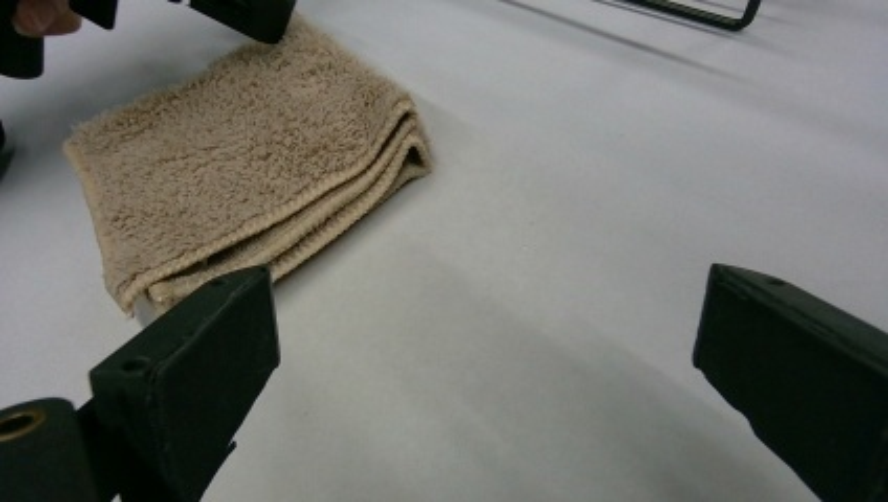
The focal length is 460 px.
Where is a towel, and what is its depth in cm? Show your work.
Location: (239, 157)
Endpoints: (98, 243), (400, 90)
Size in pixels = √((400 − 98)² + (243 − 90)²) = 339 px
Actual size ≈ 12.9 cm
Depth = focal length × actual size / size in pixels = 460 × 12.9 / 339 = 17.5 cm
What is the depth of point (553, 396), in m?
0.126
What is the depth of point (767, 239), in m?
0.137
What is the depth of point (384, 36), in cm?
23.6
